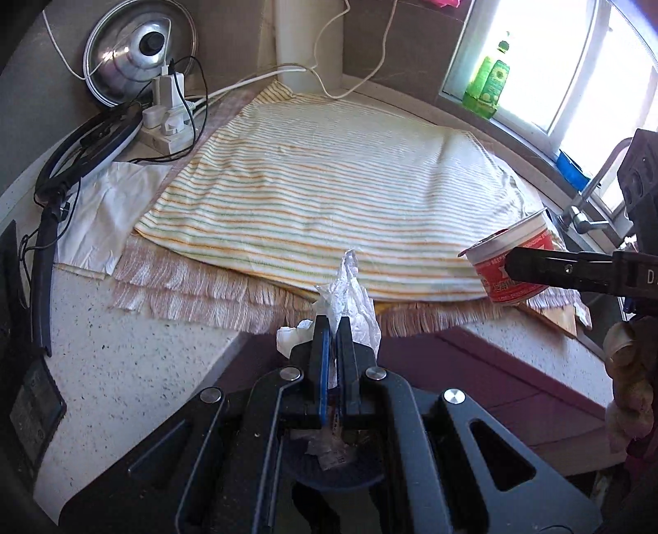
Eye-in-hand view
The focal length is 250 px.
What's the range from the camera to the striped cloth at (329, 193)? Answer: Its depth is about 27.9 cm.
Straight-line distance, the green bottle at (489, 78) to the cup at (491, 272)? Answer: It comes to 64.0 cm.
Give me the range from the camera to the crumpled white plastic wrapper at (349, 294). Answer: Close to 13.8 cm.
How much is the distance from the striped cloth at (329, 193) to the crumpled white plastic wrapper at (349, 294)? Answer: I'd say 16.9 cm.
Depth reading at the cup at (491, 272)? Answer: The depth is 13.5 cm.
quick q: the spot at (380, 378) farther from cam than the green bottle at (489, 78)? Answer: no
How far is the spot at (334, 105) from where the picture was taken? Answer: The spot at (334, 105) sits about 47.6 cm away.
